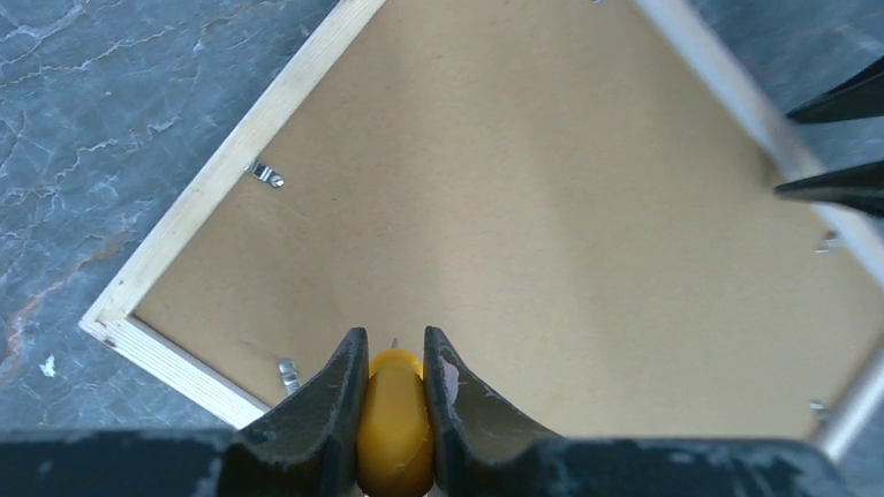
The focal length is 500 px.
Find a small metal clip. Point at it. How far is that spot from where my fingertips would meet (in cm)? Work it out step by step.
Where the fingertips would meet: at (396, 339), depth ≈ 14.9 cm
Small metal clip: at (261, 171), depth ≈ 24.7 cm
Ahead = object depth - fingertip depth = 24.7 - 14.9 = 9.8 cm
Right of the fingertips ≈ -6.9 cm
Down from the fingertips ≈ -7.1 cm
Total distance = √(ahead² + right² + down²) = √(9.8² + (-6.9)² + (-7.1)²) = 13.9 cm
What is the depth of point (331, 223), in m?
0.259
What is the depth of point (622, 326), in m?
0.304
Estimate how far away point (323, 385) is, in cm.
9.9
